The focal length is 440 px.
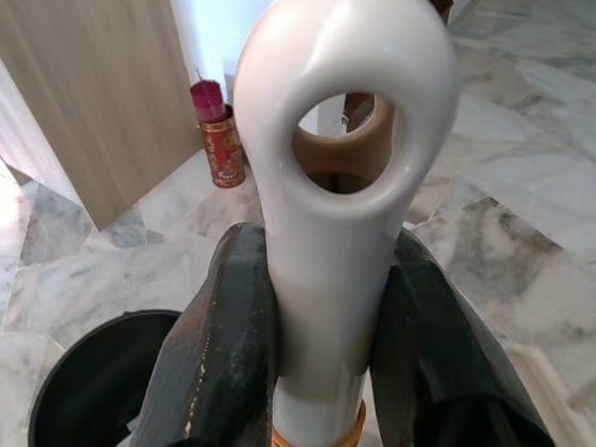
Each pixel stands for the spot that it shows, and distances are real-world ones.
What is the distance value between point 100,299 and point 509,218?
102.4 cm

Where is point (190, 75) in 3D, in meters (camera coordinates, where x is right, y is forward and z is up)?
(-0.297, 1.185, 0.409)

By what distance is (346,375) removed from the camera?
8.4cm

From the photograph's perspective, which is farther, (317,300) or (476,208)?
(476,208)

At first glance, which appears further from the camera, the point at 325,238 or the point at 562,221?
the point at 562,221

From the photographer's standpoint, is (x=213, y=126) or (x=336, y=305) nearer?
(x=336, y=305)

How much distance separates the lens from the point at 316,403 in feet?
0.29

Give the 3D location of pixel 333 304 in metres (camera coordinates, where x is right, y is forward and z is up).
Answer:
(0.006, 0.069, -0.013)

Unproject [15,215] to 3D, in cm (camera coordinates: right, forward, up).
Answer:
(-78.4, 117.4, 2.2)

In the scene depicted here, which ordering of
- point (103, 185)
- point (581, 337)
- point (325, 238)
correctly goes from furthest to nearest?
1. point (103, 185)
2. point (581, 337)
3. point (325, 238)

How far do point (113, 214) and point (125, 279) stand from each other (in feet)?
0.70

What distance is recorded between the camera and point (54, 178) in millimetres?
1062

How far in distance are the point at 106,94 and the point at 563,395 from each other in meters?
1.15

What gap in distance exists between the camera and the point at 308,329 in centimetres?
7.3

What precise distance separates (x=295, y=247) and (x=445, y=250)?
3.456 ft

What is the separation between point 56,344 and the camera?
919 mm

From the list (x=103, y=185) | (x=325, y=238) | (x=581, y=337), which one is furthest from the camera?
(x=103, y=185)

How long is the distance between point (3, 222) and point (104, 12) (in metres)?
0.64

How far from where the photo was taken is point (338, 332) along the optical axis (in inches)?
2.90

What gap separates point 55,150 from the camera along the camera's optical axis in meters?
0.94

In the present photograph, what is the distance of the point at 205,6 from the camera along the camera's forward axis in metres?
1.01

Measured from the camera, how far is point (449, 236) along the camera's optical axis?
1084mm

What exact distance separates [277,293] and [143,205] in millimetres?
1194
